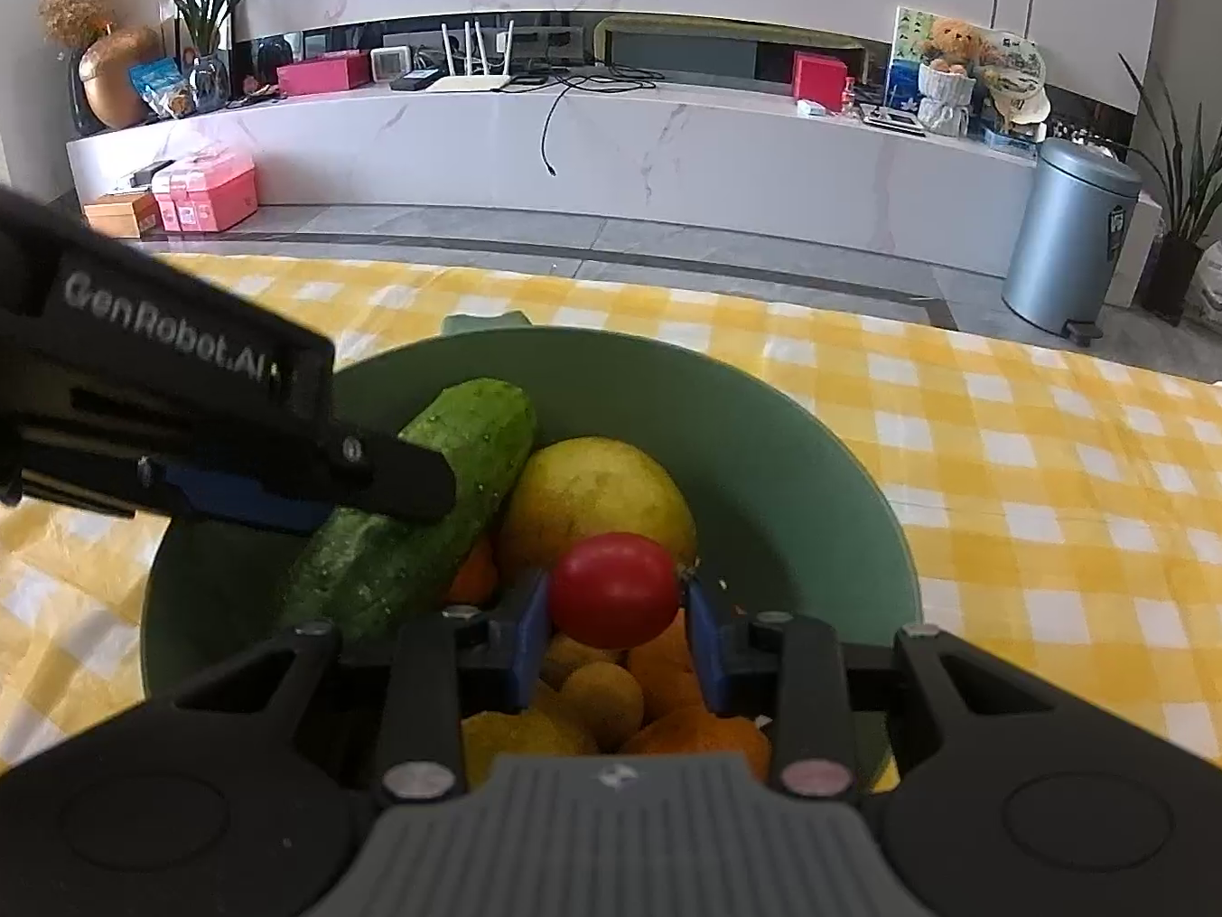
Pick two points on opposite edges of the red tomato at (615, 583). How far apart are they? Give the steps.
Actual size ≈ 2.5 cm
Opposite edges: (615, 533), (615, 650)
Apparent size = 650 − 533 = 117 px
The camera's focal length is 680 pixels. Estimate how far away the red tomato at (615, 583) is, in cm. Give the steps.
Distance from the camera = focal length × actual size / apparent size = 680 × 2.5 / 117 = 14.5 cm
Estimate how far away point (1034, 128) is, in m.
1.356
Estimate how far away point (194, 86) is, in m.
1.606
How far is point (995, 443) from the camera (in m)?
0.323
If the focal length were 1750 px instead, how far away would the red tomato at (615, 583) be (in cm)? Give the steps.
Distance from the camera = focal length × actual size / apparent size = 1750 × 2.5 / 117 = 37.4 cm
